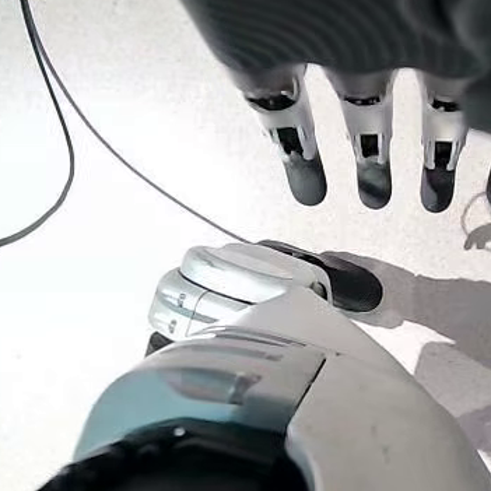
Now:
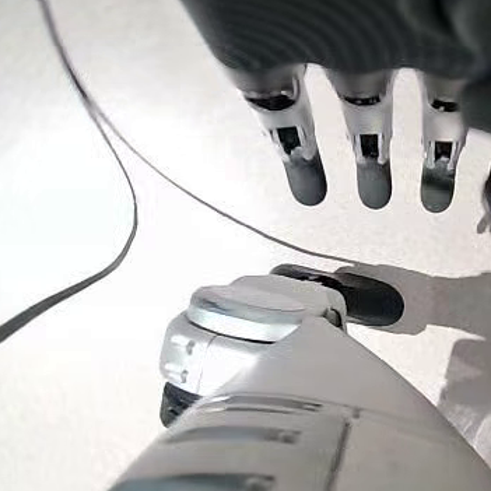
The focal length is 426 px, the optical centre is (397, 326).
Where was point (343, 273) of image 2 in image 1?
[329, 256]
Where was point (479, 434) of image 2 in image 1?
hidden
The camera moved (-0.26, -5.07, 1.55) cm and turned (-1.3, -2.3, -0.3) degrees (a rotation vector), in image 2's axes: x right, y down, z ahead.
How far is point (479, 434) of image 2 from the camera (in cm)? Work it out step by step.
Match in image 1: hidden, so can't triangulate
Estimated depth ≈ 74.6 cm
